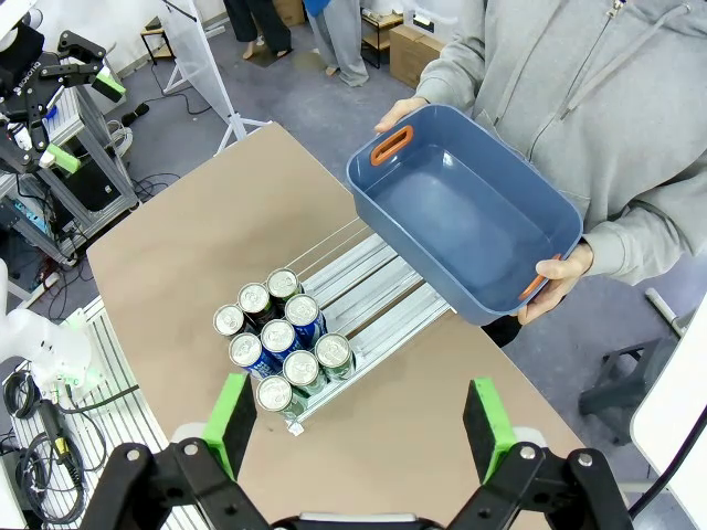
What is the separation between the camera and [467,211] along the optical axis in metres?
0.575

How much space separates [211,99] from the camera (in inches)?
81.98

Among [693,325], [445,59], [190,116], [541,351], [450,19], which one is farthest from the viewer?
[190,116]

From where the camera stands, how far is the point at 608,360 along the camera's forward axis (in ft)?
4.816

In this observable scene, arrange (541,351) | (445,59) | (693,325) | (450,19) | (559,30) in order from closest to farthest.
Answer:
(559,30), (445,59), (693,325), (541,351), (450,19)

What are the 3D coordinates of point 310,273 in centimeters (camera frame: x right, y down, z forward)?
(-8.2, -0.1, 77.7)

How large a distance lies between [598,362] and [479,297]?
1.408 meters

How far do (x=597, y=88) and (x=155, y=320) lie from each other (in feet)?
2.852

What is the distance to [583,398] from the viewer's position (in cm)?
141.8

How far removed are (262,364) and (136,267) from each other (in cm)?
44.5

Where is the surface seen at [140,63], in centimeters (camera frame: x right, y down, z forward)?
(-173.8, -172.7, 261.5)

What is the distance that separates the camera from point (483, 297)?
0.519 metres

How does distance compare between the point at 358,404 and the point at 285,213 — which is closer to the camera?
the point at 358,404

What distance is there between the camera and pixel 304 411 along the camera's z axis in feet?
2.153

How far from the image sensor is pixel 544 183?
1.584ft

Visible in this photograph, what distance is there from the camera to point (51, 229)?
1.698 metres

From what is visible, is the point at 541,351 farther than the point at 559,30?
Yes

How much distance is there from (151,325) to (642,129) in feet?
2.977

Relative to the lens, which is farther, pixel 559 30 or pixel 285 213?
pixel 285 213

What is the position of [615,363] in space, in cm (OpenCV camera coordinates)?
(116.0, 39.6, 145.5)

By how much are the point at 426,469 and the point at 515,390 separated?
212mm

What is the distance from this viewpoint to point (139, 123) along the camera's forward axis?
2.293 metres

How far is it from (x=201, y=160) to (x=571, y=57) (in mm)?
2051
